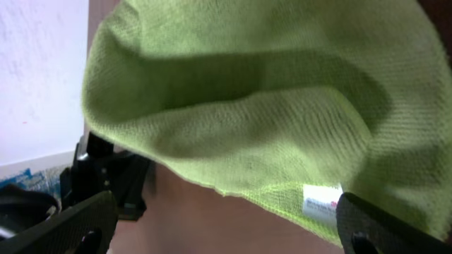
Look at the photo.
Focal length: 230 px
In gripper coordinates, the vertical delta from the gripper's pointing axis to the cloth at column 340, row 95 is 4.3 centimeters up.
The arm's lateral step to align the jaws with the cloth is 4.9 centimeters to the right.
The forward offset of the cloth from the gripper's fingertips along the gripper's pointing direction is 2.2 centimeters.
